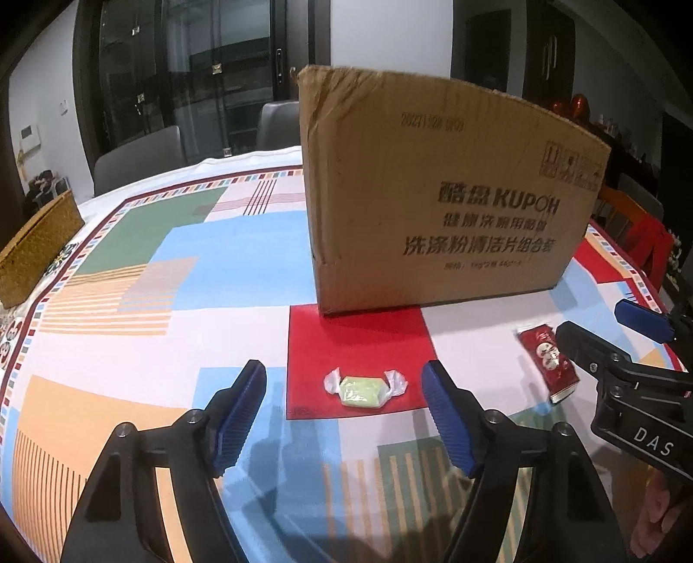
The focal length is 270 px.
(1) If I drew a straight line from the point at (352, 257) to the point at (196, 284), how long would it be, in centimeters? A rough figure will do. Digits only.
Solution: 15
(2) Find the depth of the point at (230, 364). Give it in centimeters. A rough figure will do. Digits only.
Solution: 16
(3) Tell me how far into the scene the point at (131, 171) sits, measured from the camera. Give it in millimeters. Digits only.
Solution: 537
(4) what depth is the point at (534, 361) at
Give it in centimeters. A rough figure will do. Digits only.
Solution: 15
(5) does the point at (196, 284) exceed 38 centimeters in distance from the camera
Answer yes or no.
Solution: No
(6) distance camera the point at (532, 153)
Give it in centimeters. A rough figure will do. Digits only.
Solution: 11
